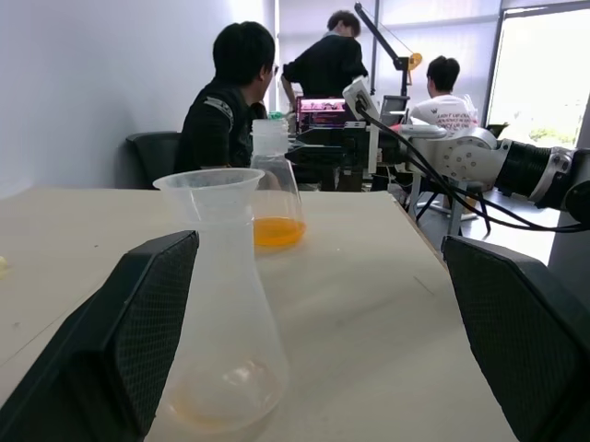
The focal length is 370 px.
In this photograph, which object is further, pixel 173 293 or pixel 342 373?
pixel 342 373

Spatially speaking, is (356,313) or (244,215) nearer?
(244,215)

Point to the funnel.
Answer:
[207, 184]

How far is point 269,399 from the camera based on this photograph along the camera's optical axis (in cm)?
24.1

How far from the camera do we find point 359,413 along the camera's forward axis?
0.759 ft

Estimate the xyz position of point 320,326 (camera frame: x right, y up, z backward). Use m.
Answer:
(0.022, -0.092, -0.322)

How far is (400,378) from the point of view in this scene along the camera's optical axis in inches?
10.34

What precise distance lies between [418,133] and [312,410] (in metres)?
0.315

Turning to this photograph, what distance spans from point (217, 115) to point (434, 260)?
2.336ft

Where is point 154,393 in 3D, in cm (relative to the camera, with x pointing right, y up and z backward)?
(-2.8, -3.4, -7.1)

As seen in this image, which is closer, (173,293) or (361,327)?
(173,293)

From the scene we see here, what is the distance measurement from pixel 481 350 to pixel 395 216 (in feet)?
1.804

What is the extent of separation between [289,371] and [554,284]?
22.9 cm

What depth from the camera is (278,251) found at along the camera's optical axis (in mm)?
469

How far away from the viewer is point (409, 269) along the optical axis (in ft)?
1.391

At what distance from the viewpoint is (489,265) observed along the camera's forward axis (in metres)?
0.078

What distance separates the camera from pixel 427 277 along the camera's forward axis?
40.5 centimetres

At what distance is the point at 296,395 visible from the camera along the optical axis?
0.804 ft
